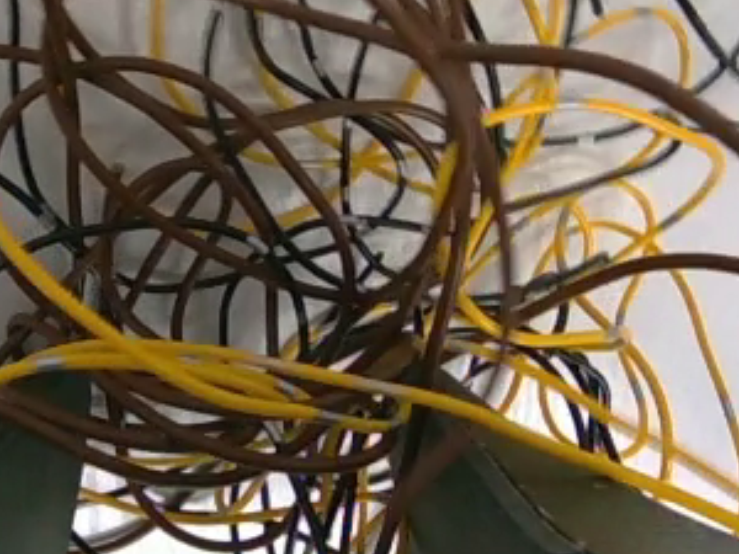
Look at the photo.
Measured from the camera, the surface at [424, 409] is 122 millimetres away.
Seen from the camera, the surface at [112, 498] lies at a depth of 154 millimetres.
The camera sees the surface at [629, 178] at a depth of 179 millimetres.
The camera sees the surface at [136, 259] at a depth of 143 millimetres.
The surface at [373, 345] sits 141 millimetres from the camera.
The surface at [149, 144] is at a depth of 138 millimetres.
